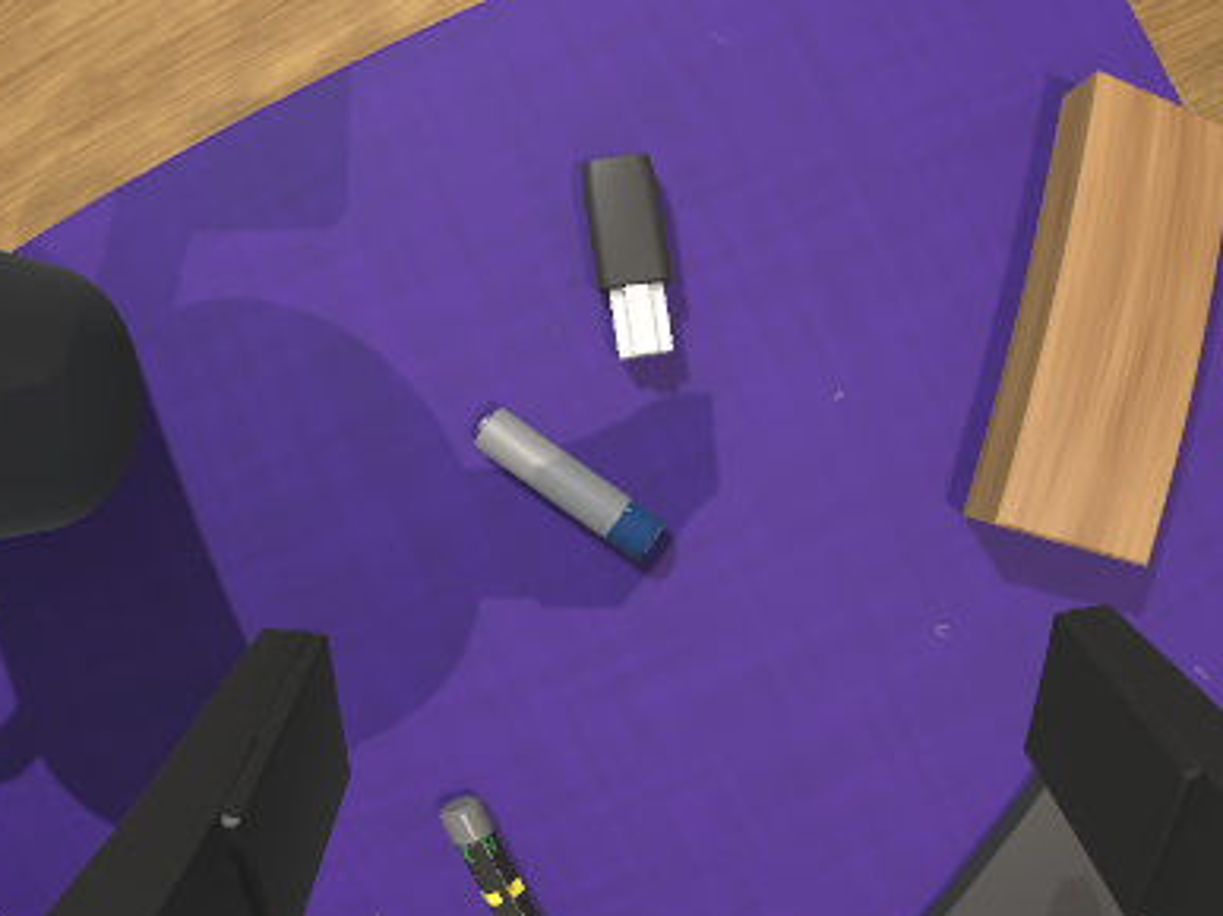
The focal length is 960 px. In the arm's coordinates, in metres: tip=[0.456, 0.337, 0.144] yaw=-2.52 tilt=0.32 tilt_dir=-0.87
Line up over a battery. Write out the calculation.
Battery: at (567, 484)
Where the gripper would land: (660, 548)
Offset right in the picture ≈ -0.020 m
Offset up in the picture ≈ 0.015 m
Picture right, in the arm's axes = (cos(yaw), sin(yaw)) = (cos(-2.52), sin(-2.52)) = (-0.813, -0.582)
Picture up, in the arm's axes = (-sin(yaw), cos(yaw)) = (0.582, -0.813)
Move = offset right * picture right + offset up * picture up = -0.020 * (-0.813, -0.582) + 0.015 * (0.582, -0.813) = (0.025, -0.001) m
New position = tip + move = (0.456, 0.337) + (0.025, -0.001) = (0.481, 0.336) m
Distance to move = sqrt(0.025^2 + (-0.001)^2) = 0.025 m
Lined up to begin with (within 0.02 m)? 0.025 >= 0.02, so no
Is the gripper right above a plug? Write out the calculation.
Plug: at (630, 251)
Where the gripper would land: (660, 548)
Offset right in the picture ≈ -0.006 m
Offset up in the picture ≈ 0.066 m
Picture right, in the arm's axes = (cos(yaw), sin(yaw)) = (cos(-2.52), sin(-2.52)) = (-0.813, -0.582)
Picture up, in the arm's axes = (-sin(yaw), cos(yaw)) = (0.582, -0.813)
Move = offset right * picture right + offset up * picture up = -0.006 * (-0.813, -0.582) + 0.066 * (0.582, -0.813) = (0.043, -0.050) m
New position = tip + move = (0.456, 0.337) + (0.043, -0.050) = (0.499, 0.287) m
Distance to move = sqrt(0.043^2 + (-0.050)^2) = 0.066 m
Lined up (within 0.02 m)? 0.066 >= 0.02, so no
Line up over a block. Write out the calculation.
Block: at (1107, 323)
Where the gripper would land: (660, 548)
Offset right in the picture ≈ 0.099 m
Offset up in the picture ≈ 0.047 m
Picture right, in the arm's axes = (cos(yaw), sin(yaw)) = (cos(-2.52), sin(-2.52)) = (-0.813, -0.582)
Picture up, in the arm's axes = (-sin(yaw), cos(yaw)) = (0.582, -0.813)
Move = offset right * picture right + offset up * picture up = 0.099 * (-0.813, -0.582) + 0.047 * (0.582, -0.813) = (-0.053, -0.096) m
New position = tip + move = (0.456, 0.337) + (-0.053, -0.096) = (0.403, 0.241) m
Distance to move = sqrt((-0.053)^2 + (-0.096)^2) = 0.110 m
Lined up to begin with (within 0.02 m)? 0.110 >= 0.02, so no
